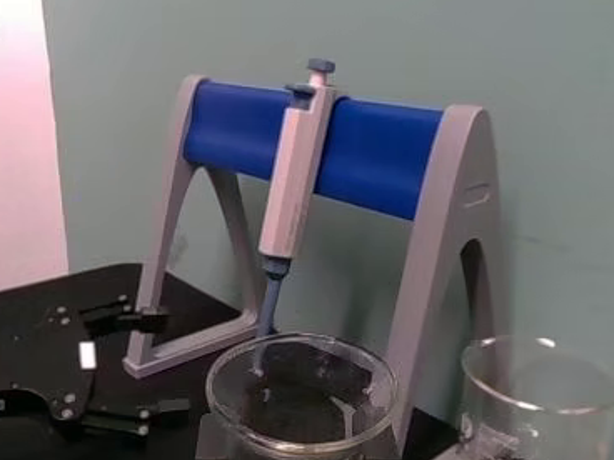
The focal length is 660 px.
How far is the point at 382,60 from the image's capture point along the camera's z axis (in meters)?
0.531

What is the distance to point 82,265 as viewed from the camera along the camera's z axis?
3.520ft

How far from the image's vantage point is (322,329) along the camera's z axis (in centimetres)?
64.8

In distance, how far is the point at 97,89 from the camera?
91.6 centimetres

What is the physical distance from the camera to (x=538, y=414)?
1.214ft

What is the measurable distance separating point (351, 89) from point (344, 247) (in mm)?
143

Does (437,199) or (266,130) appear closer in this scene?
(437,199)

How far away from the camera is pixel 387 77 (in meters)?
0.531

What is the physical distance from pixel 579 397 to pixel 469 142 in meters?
0.173

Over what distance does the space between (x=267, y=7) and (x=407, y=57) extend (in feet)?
0.576

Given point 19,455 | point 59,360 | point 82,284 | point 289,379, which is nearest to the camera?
point 289,379

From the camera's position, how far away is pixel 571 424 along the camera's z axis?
37.1cm

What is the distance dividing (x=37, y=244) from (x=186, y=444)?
69.2 centimetres

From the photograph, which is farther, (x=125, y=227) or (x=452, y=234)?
(x=125, y=227)

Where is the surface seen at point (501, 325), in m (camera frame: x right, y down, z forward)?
(0.133, 0.066, 0.462)

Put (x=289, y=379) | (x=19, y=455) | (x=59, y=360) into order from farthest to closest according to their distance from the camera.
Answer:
(x=19, y=455), (x=59, y=360), (x=289, y=379)

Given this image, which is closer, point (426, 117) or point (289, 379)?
point (289, 379)

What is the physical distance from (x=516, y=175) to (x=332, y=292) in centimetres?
22.6

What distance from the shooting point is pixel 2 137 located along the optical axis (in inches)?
39.20

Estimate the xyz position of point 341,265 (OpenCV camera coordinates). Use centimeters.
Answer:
(3.1, 3.3, 61.6)

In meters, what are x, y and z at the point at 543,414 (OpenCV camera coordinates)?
(0.130, 0.102, 0.369)

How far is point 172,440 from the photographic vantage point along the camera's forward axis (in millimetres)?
506

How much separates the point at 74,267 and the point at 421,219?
0.862m
